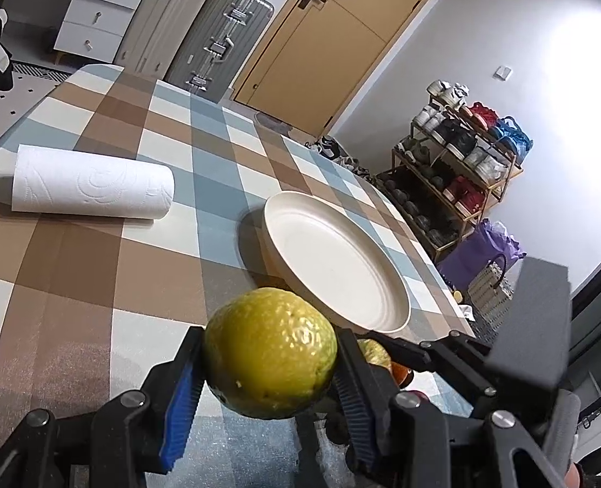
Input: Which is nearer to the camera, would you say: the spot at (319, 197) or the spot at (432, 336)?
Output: spot at (432, 336)
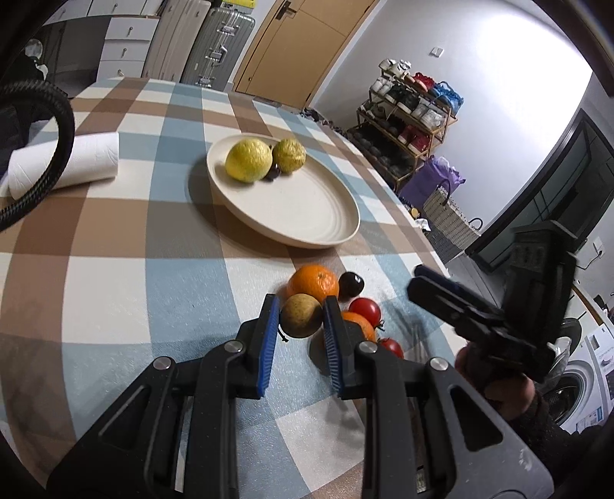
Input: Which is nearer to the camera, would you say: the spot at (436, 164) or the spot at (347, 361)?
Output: spot at (347, 361)
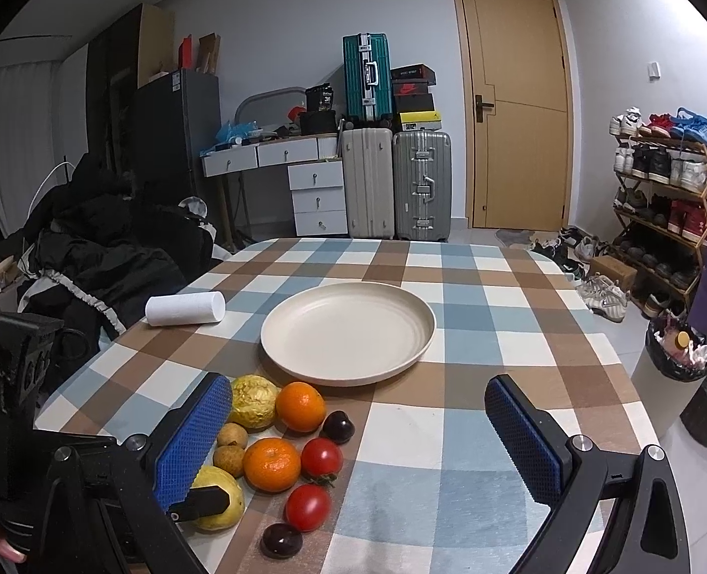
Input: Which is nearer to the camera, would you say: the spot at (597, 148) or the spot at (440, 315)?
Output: spot at (440, 315)
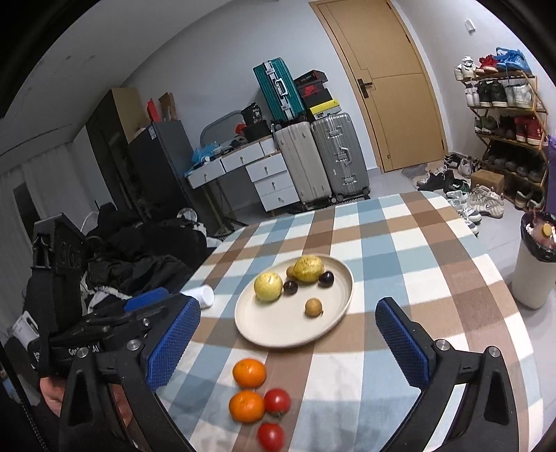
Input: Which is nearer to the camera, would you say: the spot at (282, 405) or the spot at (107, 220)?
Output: spot at (282, 405)
